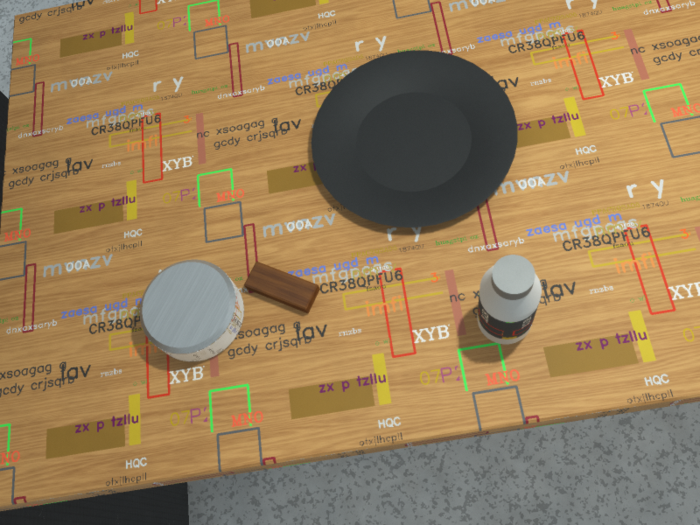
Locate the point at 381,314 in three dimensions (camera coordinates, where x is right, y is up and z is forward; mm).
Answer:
(27, -45, 618)

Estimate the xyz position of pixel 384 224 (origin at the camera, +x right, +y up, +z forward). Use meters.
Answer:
(0.031, 0.034, 0.633)

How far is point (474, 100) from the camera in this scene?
2.214 ft

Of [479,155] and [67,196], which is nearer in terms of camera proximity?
[479,155]

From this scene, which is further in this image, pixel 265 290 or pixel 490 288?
pixel 265 290

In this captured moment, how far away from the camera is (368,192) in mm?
653

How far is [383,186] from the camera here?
0.659 m

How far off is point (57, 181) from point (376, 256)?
1.100 feet

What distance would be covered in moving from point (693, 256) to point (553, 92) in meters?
0.199

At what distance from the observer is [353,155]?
675 millimetres

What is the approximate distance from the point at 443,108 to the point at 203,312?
0.971 feet

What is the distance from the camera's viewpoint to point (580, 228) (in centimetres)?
62.3

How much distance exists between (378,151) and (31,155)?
0.359 m

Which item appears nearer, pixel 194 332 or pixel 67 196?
pixel 194 332

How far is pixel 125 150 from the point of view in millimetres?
720

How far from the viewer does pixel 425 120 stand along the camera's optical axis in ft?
2.234

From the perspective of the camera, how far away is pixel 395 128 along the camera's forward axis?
0.682m

